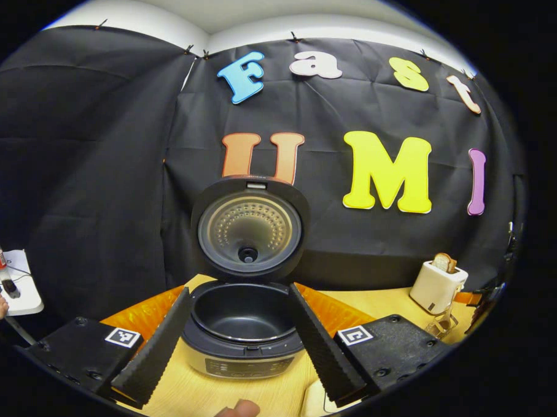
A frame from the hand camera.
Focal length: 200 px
[INFO] camera depth of pixel column 167, row 282: 72.0 centimeters.
[INFO] the rice cooker @ column 243, row 346 depth from viewpoint: 19.6 centimeters.
[INFO] sensor-to-pixel column 325, row 202 distance: 62.6 centimeters.
[INFO] depth of pixel column 331, row 175: 62.1 centimeters.
[INFO] closer to camera (pixel column 312, row 207 vs pixel column 270, row 329): Pixel column 270, row 329.
[INFO] depth at pixel column 193, row 240: 33.1 centimeters.
[INFO] point-to-point distance pixel column 167, row 282–the rice cooker @ column 243, row 346: 71.6 centimeters.
